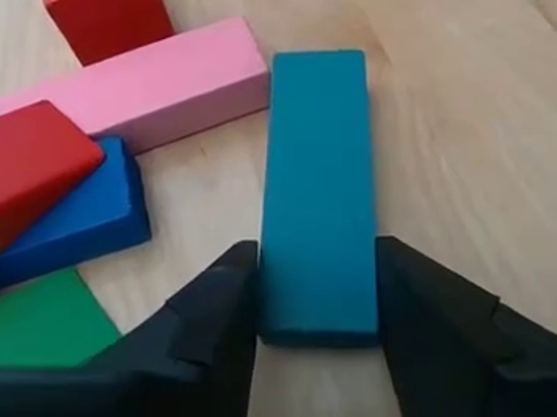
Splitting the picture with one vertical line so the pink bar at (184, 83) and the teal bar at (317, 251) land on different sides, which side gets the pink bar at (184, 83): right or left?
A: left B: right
A

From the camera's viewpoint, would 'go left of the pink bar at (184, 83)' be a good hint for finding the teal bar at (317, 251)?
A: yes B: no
B

